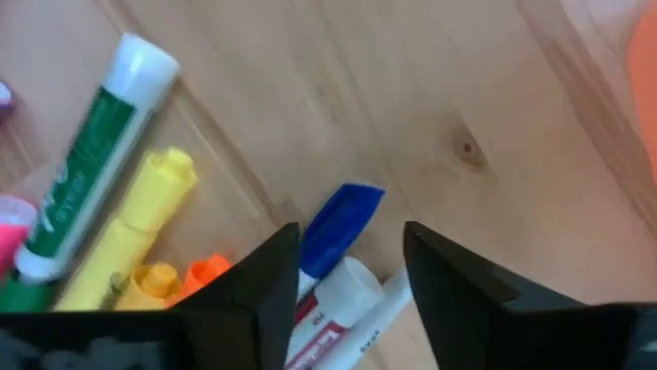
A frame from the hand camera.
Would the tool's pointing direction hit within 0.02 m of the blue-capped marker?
Yes
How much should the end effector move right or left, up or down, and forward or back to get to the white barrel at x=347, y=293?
Left 0.004 m, then down 0.016 m, then back 0.006 m
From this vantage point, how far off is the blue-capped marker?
About 0.112 m
